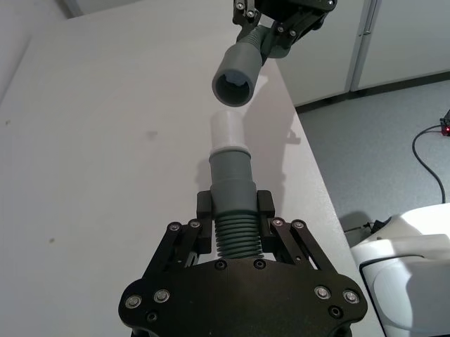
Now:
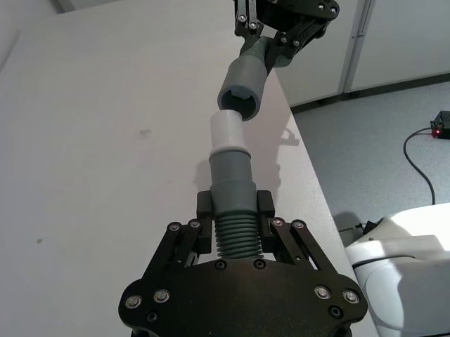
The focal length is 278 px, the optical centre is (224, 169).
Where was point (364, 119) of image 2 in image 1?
[372, 118]
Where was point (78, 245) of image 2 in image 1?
[88, 244]
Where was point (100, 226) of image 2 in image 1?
[110, 226]
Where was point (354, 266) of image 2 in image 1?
[361, 265]
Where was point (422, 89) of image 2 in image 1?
[431, 86]
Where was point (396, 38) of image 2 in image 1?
[403, 35]
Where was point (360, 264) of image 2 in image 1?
[368, 263]
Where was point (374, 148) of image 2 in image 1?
[382, 147]
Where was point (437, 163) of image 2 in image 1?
[447, 161]
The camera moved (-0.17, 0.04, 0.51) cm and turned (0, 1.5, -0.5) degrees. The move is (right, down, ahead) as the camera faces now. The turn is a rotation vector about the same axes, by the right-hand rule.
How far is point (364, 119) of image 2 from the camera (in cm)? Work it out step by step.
Match in image 1: (372, 118)
Lens distortion: small
Without the rotation = (372, 118) rotated by (0, -1.5, 0.5) degrees = (363, 120)
Disparity in x = 363 − 364 = -1 px, too small to triangulate
Estimated depth ≈ 128.0 cm
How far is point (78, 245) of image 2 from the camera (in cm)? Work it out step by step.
Match in image 1: (88, 244)
Lens distortion: small
Without the rotation = (88, 244) rotated by (0, -1.5, 0.5) degrees = (78, 244)
Disparity in y = 244 − 245 = -1 px, too small to triangulate
Estimated depth ≈ 27.4 cm
